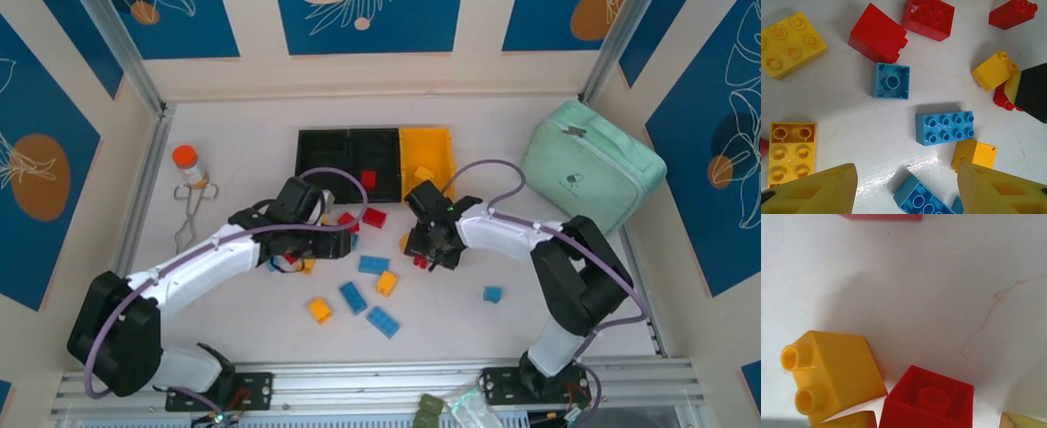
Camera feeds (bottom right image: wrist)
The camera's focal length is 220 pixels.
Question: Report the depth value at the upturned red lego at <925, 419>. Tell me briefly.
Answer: Approximately 75 millimeters.

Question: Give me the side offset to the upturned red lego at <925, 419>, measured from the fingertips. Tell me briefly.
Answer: Something like 5 millimeters to the left.

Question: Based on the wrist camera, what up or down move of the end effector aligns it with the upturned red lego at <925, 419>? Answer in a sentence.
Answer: Moving 15 millimeters up aligns it.

